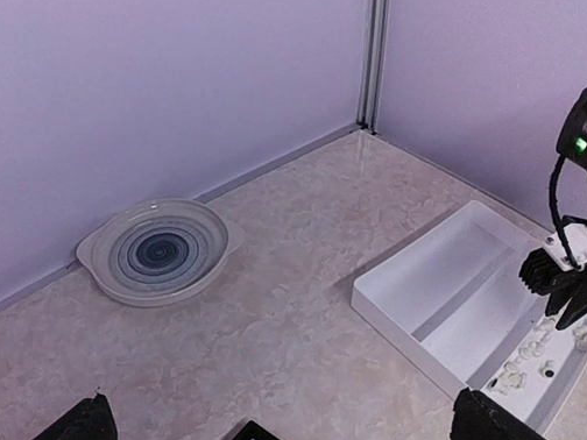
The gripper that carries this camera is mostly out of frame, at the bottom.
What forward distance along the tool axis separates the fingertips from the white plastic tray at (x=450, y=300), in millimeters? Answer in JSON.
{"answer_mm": 310}
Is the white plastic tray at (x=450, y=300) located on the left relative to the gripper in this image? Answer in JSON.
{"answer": false}
